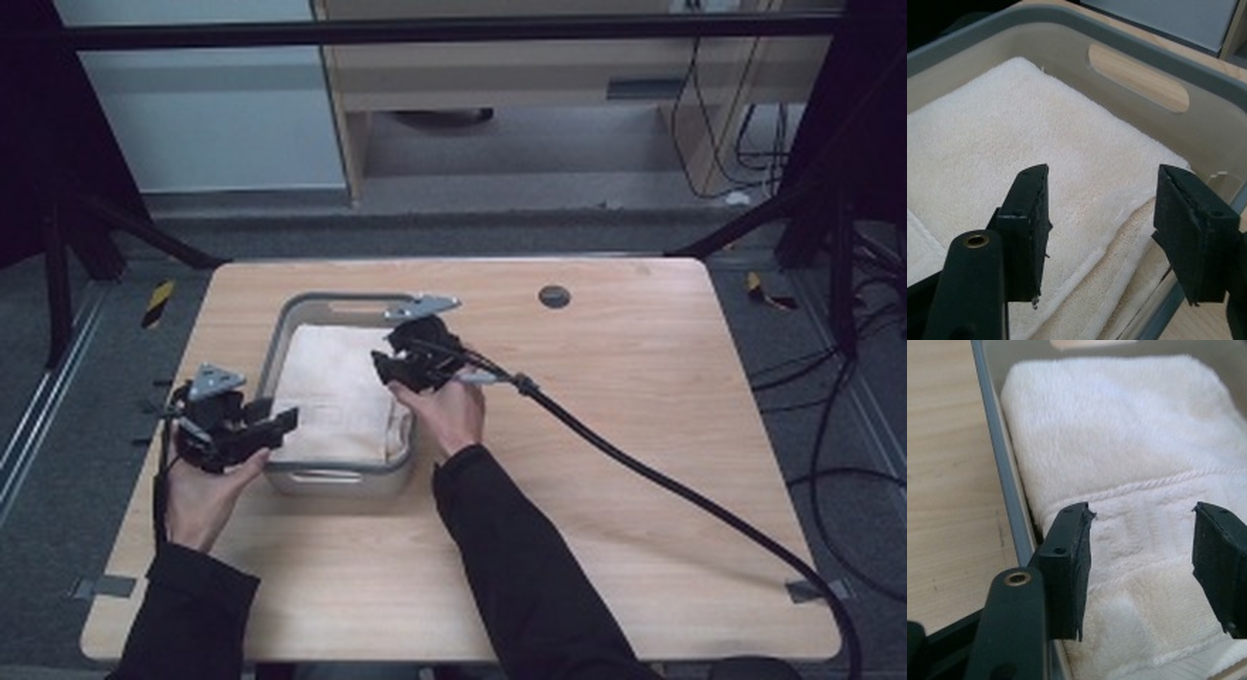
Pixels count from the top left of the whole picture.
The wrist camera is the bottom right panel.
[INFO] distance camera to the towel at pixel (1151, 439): 176 mm
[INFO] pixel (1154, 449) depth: 171 mm
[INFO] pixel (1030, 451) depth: 172 mm
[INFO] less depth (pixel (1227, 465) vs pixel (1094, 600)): pixel (1094, 600)
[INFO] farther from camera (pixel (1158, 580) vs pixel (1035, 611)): pixel (1158, 580)
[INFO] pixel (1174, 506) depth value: 158 mm
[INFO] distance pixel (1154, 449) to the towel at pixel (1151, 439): 9 mm
